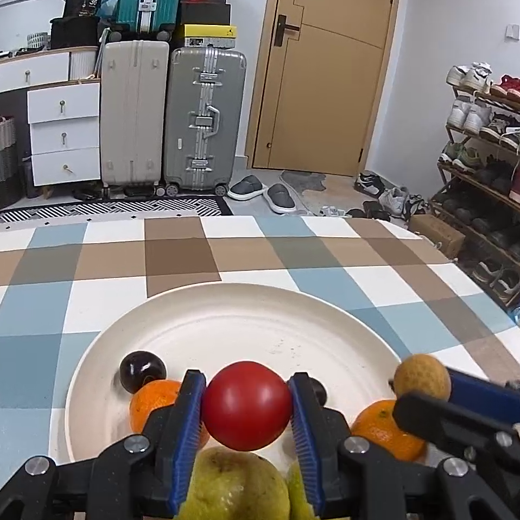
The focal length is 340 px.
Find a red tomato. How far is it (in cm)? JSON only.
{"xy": [246, 405], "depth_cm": 10.3}
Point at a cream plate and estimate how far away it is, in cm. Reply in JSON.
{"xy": [256, 312], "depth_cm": 24.1}
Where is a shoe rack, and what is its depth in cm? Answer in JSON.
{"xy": [506, 171], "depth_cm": 107.4}
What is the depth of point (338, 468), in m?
0.07
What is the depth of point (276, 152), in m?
2.03
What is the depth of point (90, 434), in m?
0.14
